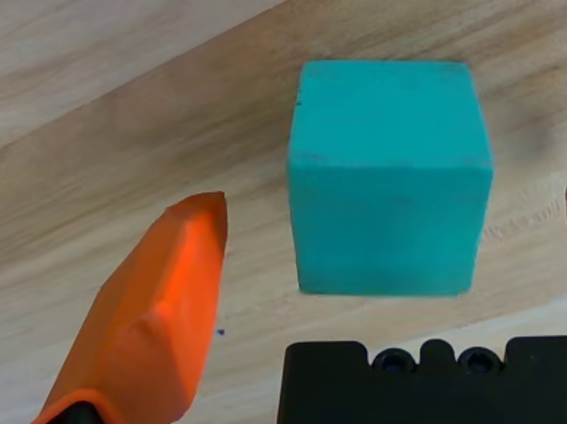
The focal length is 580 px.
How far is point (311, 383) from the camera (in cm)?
7.4
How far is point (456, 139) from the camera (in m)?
0.12
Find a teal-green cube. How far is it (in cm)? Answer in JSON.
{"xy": [391, 161], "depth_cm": 11.2}
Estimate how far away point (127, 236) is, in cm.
18.3
